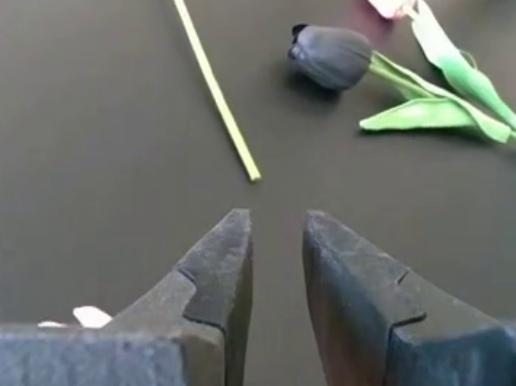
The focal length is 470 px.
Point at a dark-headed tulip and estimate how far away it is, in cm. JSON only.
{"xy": [331, 58], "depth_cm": 25.1}
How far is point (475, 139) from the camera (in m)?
0.295
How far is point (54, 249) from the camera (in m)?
0.161
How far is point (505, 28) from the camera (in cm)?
43.1
